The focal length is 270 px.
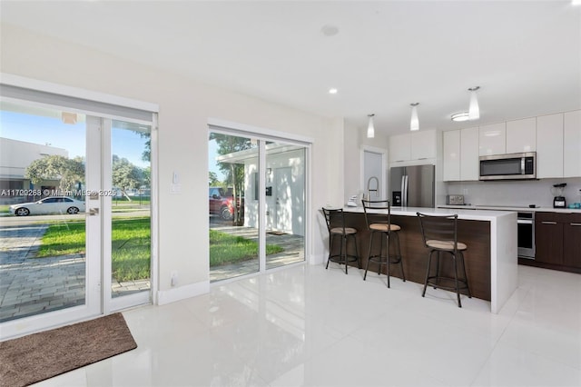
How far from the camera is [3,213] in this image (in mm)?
2244

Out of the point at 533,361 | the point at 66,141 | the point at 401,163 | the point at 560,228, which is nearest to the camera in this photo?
the point at 533,361

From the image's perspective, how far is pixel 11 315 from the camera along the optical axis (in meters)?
2.29

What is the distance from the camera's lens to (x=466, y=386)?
1.67 metres

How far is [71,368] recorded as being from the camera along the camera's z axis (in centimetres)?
185

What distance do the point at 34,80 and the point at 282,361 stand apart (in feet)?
9.99

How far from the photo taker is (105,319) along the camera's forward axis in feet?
8.32

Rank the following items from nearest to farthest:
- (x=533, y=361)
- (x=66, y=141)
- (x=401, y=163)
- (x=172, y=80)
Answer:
(x=533, y=361) < (x=66, y=141) < (x=172, y=80) < (x=401, y=163)

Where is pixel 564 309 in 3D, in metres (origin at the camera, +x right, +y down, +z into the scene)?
(2.85, 1.21, 2.77)

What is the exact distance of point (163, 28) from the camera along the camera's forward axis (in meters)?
2.19

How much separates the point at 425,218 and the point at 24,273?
409cm

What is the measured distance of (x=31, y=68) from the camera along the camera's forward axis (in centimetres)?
224

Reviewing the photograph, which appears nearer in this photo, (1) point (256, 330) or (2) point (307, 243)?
(1) point (256, 330)

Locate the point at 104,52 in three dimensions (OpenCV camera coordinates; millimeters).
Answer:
(-1790, -1361, 2557)

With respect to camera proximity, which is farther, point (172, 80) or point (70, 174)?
point (172, 80)

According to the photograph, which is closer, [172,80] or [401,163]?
[172,80]

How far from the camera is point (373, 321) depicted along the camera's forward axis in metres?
2.52

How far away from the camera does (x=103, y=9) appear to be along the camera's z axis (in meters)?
1.97

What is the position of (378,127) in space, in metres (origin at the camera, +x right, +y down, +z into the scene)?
(1.73, -1.30, 5.25)

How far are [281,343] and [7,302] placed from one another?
2392mm

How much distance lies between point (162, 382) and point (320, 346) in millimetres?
1147

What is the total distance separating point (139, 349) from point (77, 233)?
132 centimetres

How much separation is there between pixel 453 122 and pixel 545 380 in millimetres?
4240
